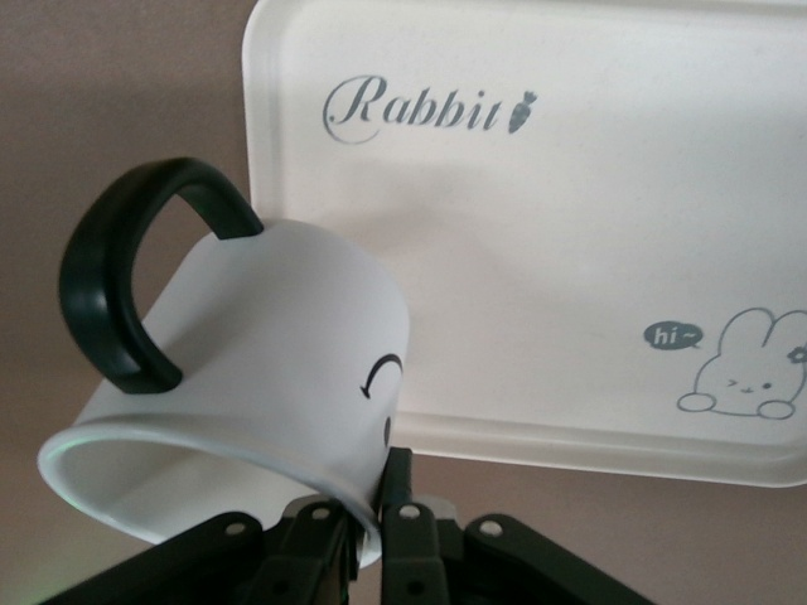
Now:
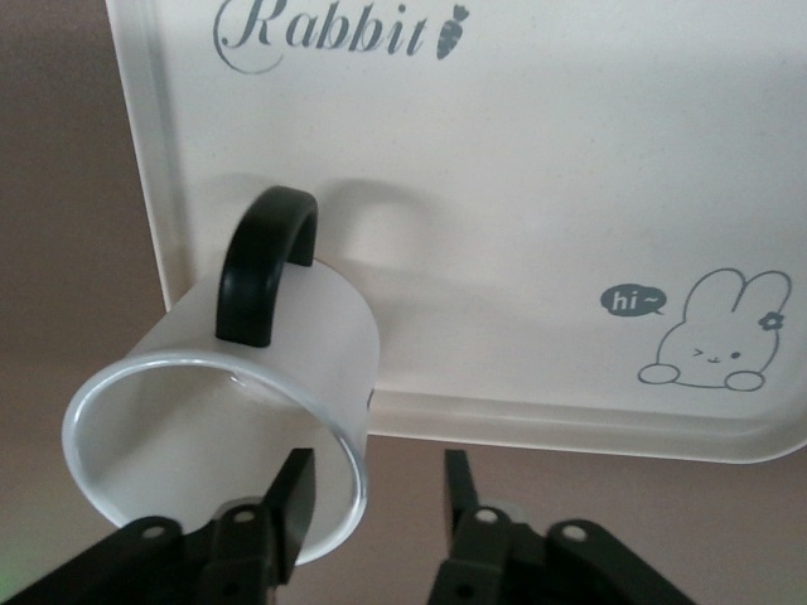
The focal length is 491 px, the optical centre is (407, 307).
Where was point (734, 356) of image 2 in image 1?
[765, 386]
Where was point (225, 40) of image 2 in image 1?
[332, 118]
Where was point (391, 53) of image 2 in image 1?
[470, 128]
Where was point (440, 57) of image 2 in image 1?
[511, 132]
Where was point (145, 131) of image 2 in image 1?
[259, 190]
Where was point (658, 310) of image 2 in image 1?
[696, 345]
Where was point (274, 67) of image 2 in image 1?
[371, 139]
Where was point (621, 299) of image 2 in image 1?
[662, 334]
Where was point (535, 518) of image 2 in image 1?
[578, 539]
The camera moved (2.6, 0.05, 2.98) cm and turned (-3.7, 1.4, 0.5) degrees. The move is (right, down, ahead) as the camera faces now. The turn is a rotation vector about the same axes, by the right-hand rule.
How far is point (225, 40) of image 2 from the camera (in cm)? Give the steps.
Same point in image 1: (332, 118)
Lens distortion: small
Corrected for the turn = (332, 118) rotated by (3.7, -1.4, -0.5) degrees = (316, 80)
Parallax in x = 316 - 225 = 91 px
Pixels from centre = 316 - 407 = -91 px
Depth = (focal length * move right - pixels from centre * move ahead) / parallax = (491 * 2.6 - (-91) * 2.98) / 91 = (1276.6 - (-271.18)) / 91 = 1547.78 / 91 = 17.0 cm
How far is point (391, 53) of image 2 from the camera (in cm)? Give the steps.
Same point in image 1: (470, 128)
Lens distortion: small
Corrected for the turn = (470, 128) rotated by (3.7, -1.4, -0.5) degrees = (458, 91)
Parallax in x = 458 - 391 = 67 px
Pixels from centre = 458 - 407 = 51 px
Depth = (focal length * move right - pixels from centre * move ahead) / parallax = (491 * 2.6 - 51 * 2.98) / 67 = (1276.6 - 151.98) / 67 = 1124.62 / 67 = 16.8 cm
